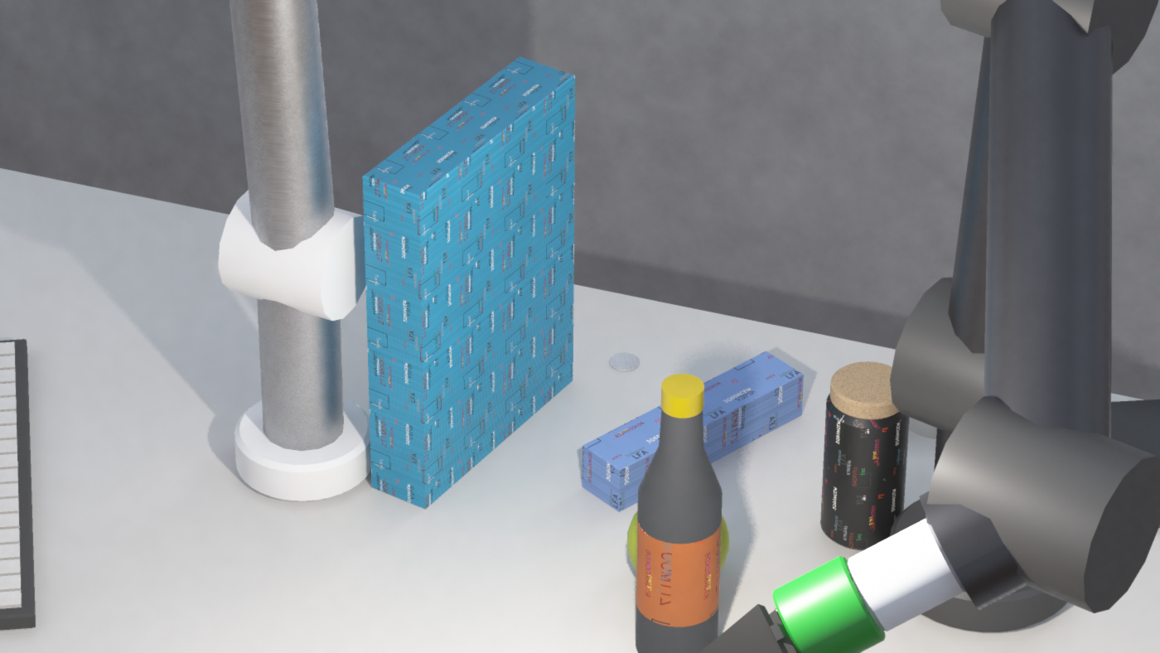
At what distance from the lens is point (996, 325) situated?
2669 mm

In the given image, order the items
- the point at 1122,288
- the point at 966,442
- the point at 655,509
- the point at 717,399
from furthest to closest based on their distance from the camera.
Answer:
the point at 1122,288
the point at 717,399
the point at 655,509
the point at 966,442

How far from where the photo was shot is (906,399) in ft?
9.704

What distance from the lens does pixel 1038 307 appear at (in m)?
2.652

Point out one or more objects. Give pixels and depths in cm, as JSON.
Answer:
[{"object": "bottle", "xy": [679, 530], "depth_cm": 290.5}, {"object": "box", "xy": [727, 427], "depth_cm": 317.7}]

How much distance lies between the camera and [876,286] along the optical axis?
3720 millimetres

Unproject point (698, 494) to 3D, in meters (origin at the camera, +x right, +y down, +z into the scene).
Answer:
(0.084, 0.118, 2.897)

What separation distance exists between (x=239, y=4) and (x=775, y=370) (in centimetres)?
56.7

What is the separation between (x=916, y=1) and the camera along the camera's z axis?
11.625ft

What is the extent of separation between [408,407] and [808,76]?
2.259ft

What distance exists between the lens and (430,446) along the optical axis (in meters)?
3.107

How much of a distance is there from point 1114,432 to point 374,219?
0.622 meters

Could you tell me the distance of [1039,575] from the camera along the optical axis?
8.519 feet

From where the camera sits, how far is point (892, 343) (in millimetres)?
3748

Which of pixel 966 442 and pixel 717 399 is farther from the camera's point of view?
pixel 717 399

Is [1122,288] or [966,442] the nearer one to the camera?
[966,442]

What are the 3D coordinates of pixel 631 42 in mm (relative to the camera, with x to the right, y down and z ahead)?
(46, -253, 3667)

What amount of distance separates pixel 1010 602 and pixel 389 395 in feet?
1.608
